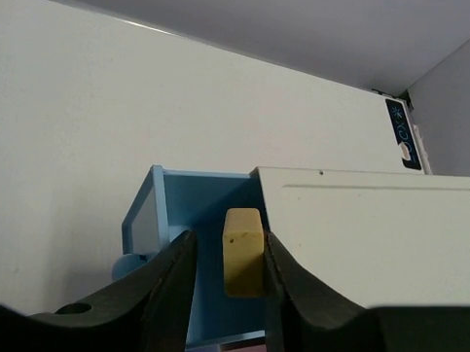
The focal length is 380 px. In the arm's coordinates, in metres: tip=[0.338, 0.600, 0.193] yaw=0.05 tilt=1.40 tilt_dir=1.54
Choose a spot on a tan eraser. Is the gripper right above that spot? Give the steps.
Tan eraser: at (241, 238)
Going straight down, the gripper lands at: (227, 240)
Error right in the image ≈ -0.004 m
Error up in the image ≈ -0.009 m
Image right, in the arm's axes = (cos(yaw), sin(yaw)) = (cos(0.05), sin(0.05)) = (0.999, 0.050)
Image up, in the arm's axes = (-sin(yaw), cos(yaw)) = (-0.050, 0.999)
Move = error right × image right + error up × image up = -0.004 × (0.999, 0.050) + (-0.009) × (-0.050, 0.999) = (-0.004, -0.009) m
Goal = tip + move = (0.338, 0.600) + (-0.004, -0.009) = (0.334, 0.591) m
Length of the move = √((-0.004)² + (-0.009)²) = 0.010 m
Lined up (within 0.02 m)? 0.010 < 0.02, so yes
